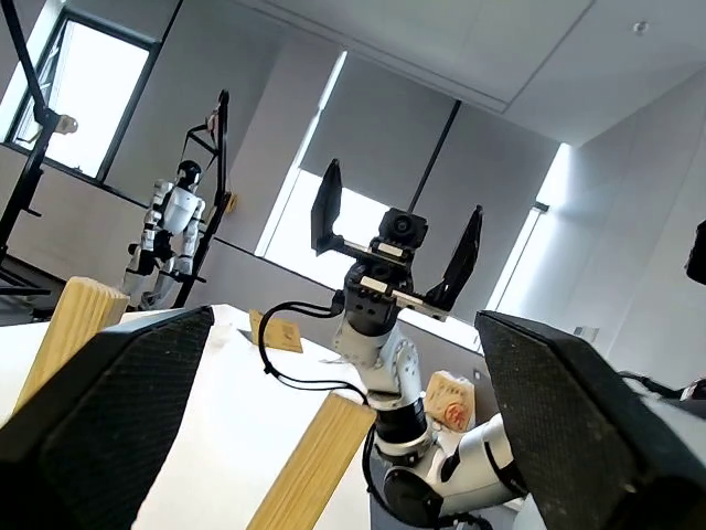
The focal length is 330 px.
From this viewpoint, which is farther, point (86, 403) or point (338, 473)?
point (338, 473)

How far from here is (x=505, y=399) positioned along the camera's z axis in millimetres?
82

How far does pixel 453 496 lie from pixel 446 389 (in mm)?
781

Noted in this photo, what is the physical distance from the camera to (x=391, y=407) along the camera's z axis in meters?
0.341

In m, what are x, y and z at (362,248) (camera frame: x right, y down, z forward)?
(0.008, -0.032, 0.270)

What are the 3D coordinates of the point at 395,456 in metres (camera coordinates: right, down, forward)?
(0.046, 0.181, 0.362)

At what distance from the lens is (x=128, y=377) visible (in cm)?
6.2

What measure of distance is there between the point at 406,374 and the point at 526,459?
0.885 feet

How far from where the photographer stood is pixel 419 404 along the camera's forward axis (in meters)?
0.355

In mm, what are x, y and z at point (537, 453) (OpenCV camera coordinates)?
(37, 33, 68)

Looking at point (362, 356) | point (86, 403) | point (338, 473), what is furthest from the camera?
point (362, 356)

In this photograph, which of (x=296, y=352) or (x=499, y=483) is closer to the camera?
(x=499, y=483)

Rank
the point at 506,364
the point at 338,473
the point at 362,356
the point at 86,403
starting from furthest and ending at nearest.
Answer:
1. the point at 362,356
2. the point at 338,473
3. the point at 506,364
4. the point at 86,403

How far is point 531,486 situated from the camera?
0.232ft

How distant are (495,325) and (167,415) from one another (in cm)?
8.2

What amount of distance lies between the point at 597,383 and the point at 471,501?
0.347m

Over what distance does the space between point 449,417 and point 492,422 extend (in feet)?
2.575

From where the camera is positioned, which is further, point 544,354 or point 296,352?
point 296,352

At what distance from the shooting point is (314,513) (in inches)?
7.77

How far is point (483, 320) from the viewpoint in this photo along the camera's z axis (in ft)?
0.307

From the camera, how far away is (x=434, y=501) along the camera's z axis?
345mm

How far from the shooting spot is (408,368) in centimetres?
33.8

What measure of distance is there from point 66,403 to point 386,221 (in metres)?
0.263
